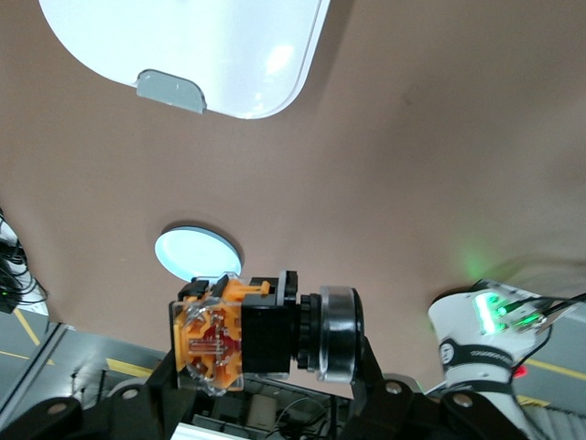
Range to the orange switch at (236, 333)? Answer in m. 0.121 metres.
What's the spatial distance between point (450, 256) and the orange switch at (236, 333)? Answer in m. 0.640 metres.
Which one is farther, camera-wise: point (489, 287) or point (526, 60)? Point (489, 287).
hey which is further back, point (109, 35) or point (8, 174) Point (8, 174).
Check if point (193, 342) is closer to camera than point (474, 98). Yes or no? Yes.
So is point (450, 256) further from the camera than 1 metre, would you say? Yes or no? No.
